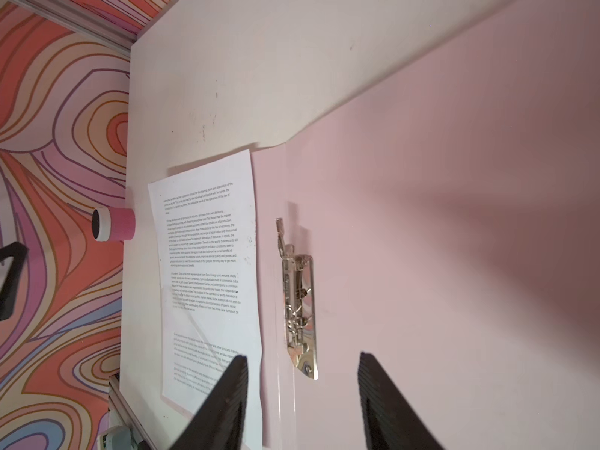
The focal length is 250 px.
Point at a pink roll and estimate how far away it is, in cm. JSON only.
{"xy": [114, 224], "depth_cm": 48.7}
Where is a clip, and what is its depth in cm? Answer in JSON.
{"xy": [298, 304], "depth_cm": 23.6}
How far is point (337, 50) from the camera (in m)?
0.215
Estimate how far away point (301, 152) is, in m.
0.238
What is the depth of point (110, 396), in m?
0.597
